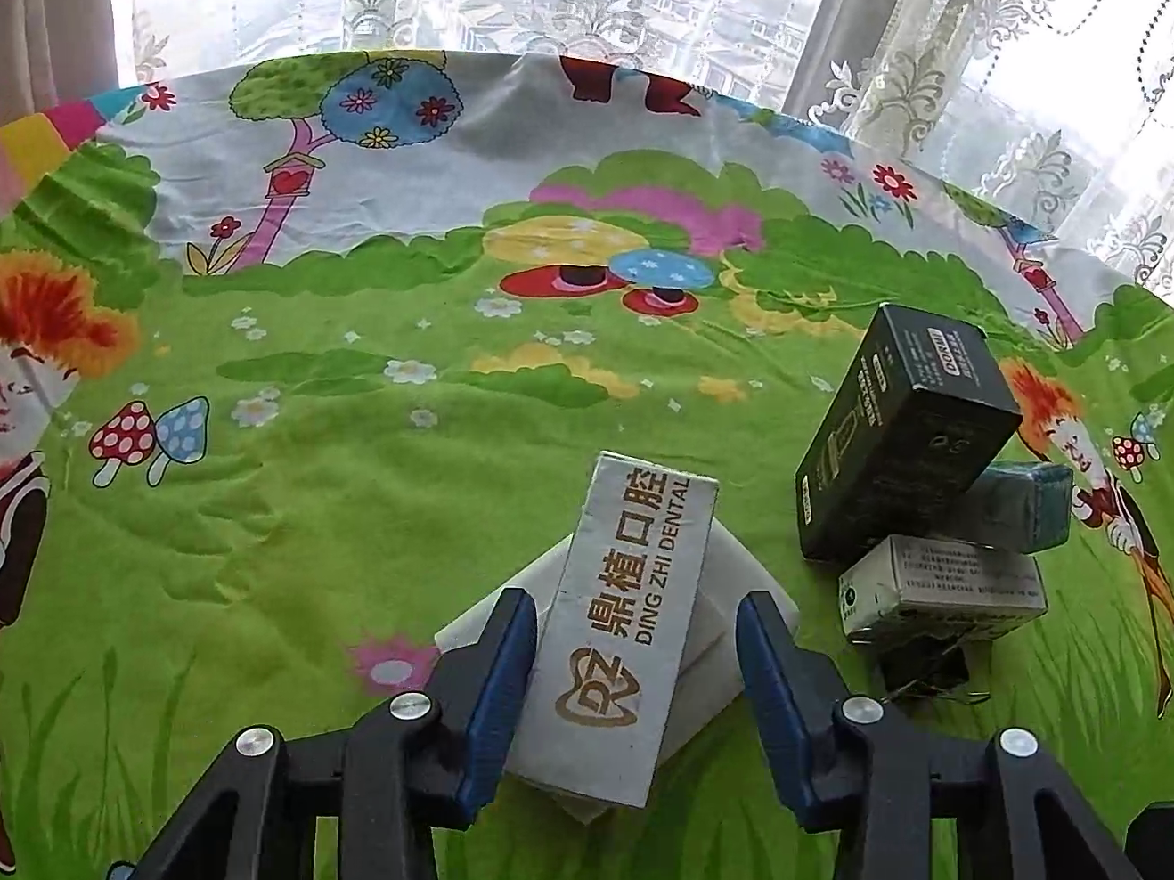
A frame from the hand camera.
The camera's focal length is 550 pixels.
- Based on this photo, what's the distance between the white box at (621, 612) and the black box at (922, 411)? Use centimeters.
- The distance is about 8.8 centimeters.
